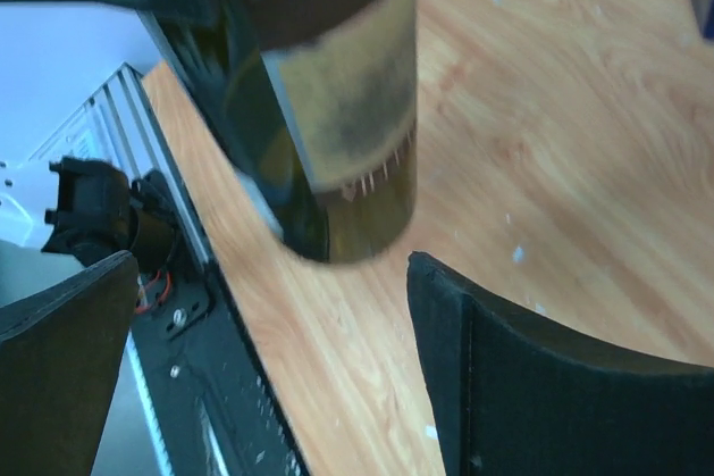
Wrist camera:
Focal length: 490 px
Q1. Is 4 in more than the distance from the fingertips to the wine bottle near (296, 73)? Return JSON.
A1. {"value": true}

